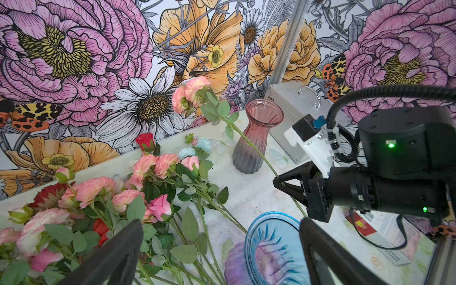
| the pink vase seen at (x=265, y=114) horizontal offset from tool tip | 10.9 cm right |
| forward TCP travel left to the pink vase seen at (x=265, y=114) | 33.3 cm |
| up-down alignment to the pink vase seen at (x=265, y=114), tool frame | 4.8 cm down |
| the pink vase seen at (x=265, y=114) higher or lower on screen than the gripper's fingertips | higher |
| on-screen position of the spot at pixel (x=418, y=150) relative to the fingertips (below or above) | above |
